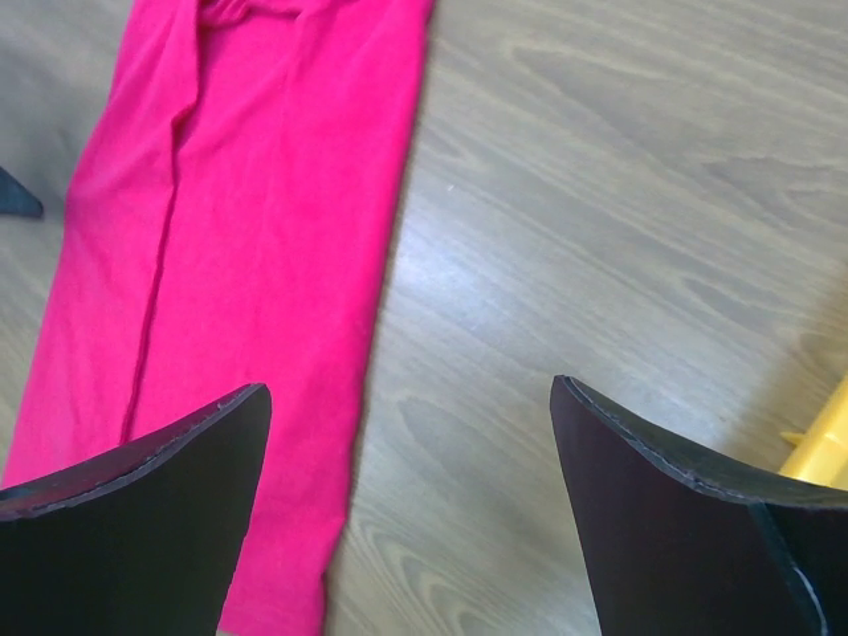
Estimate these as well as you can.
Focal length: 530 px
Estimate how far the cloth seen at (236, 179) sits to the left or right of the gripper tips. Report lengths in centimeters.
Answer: 12.4 left
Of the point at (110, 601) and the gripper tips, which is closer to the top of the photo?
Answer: the gripper tips
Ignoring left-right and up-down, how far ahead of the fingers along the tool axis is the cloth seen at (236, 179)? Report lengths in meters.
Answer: 0.224
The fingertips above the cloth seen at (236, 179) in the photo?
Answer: no
